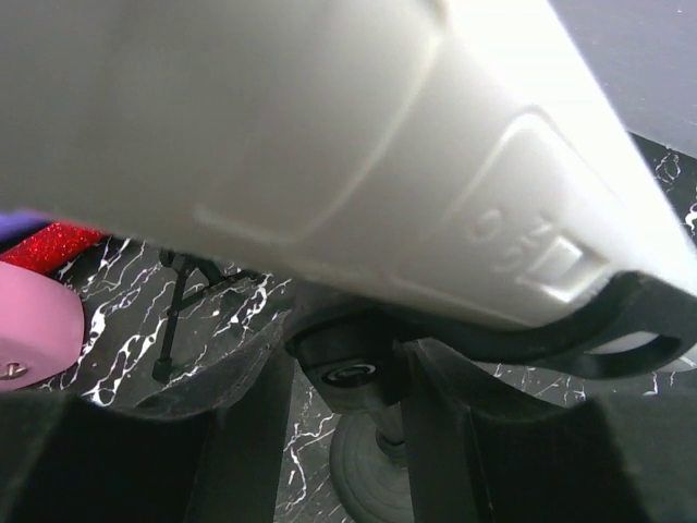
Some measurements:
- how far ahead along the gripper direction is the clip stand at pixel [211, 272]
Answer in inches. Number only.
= 7.5
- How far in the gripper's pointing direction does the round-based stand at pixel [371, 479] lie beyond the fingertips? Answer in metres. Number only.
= 0.008
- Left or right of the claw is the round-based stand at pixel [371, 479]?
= right
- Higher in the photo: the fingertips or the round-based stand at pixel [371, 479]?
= the fingertips
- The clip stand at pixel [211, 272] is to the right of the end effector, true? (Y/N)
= N
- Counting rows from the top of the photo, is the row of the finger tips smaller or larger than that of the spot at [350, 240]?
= larger
